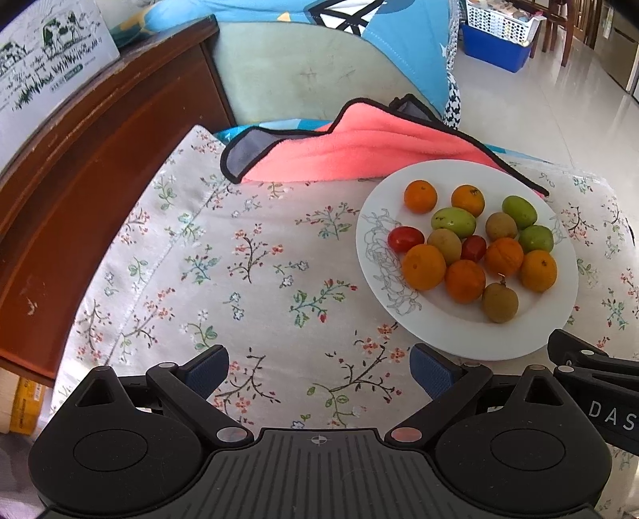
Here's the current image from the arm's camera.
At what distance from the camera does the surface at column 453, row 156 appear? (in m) I'd estimate 0.277 meters.
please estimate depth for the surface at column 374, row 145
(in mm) It's 281 millimeters away.
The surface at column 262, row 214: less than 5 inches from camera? No
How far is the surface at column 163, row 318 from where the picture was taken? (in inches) Depth: 9.6 inches.
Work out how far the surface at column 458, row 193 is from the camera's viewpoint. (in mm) Depth: 235 millimeters.
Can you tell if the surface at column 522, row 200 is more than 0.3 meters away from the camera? No
